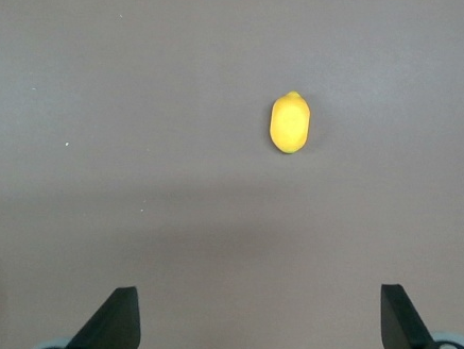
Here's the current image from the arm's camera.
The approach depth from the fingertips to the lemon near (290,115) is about 43.1 centimeters.
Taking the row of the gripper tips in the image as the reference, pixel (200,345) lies below it.
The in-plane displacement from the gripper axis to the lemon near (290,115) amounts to 1.9 centimeters right and 5.0 centimeters up.
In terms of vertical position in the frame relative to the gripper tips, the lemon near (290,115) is further up.
